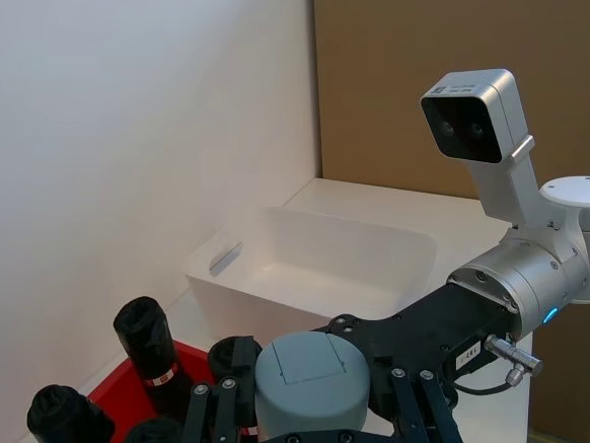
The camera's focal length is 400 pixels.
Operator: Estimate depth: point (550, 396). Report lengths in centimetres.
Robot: about 99.6 centimetres
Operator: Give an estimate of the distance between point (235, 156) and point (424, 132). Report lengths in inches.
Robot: about 15.9 inches
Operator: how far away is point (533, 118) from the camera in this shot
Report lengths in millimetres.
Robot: about 731 millimetres
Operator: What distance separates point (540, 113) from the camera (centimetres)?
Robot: about 72.2 centimetres
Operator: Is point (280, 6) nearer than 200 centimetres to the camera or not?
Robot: yes
